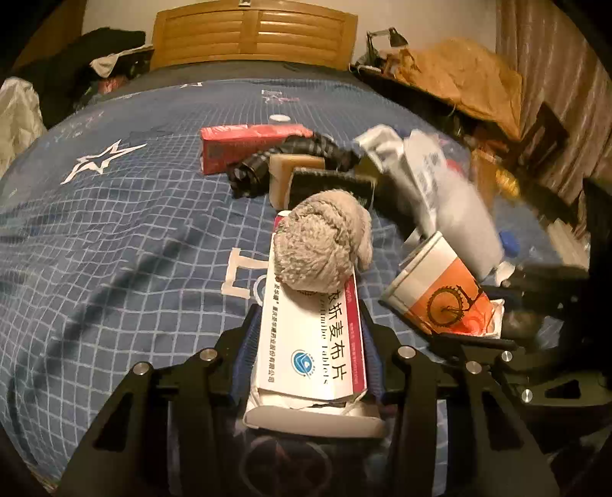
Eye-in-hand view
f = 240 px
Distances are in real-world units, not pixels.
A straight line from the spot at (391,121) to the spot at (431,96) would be 91.5 cm long.
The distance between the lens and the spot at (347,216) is 9.9 cm.
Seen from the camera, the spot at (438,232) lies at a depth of 10.7 cm.
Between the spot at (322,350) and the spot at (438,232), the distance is 8.1 cm.
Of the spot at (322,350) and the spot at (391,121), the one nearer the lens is the spot at (322,350).
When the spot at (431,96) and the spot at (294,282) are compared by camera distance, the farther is the spot at (431,96).
